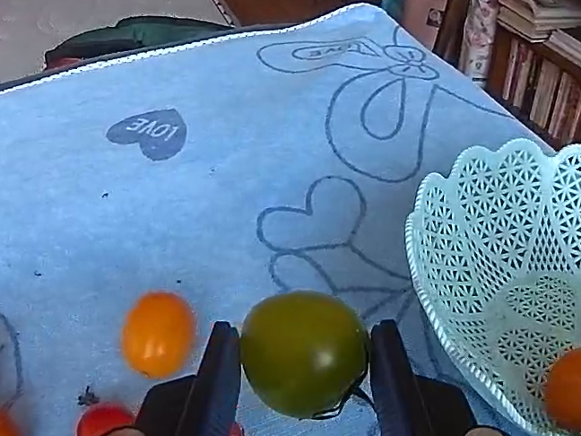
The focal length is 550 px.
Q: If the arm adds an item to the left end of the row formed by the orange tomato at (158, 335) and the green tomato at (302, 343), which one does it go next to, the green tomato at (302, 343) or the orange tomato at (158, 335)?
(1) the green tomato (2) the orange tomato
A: 2
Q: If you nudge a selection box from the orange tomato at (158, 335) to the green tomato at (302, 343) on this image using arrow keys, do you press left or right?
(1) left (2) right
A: 2
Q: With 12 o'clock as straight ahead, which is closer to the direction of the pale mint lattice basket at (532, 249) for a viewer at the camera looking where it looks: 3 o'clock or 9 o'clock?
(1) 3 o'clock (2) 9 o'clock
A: 1
